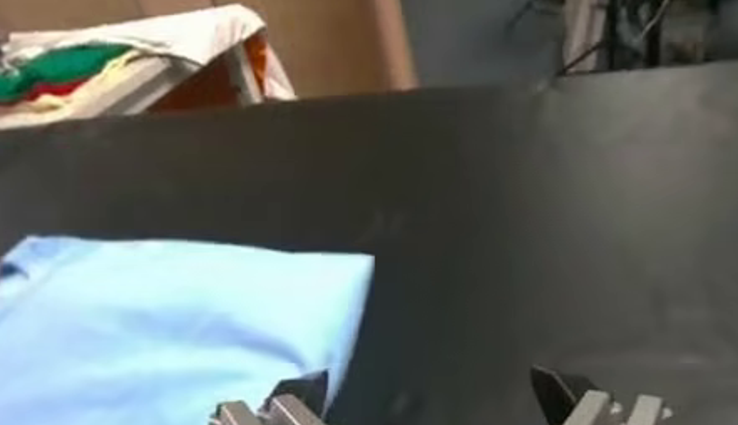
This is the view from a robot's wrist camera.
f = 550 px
estimated 3D distance, the surface at (x=539, y=281) to the surface at (x=477, y=352): 73 mm
the surface at (x=666, y=357) distance to camera: 282 mm
additional distance the surface at (x=608, y=213) beyond the surface at (x=477, y=352): 89 mm
viewer distance to the surface at (x=559, y=288): 344 mm
sensor-to-surface at (x=539, y=281) distance: 353 mm
dist the surface at (x=666, y=357) to the surface at (x=608, y=213): 142 mm
camera depth of the surface at (x=641, y=310): 315 mm
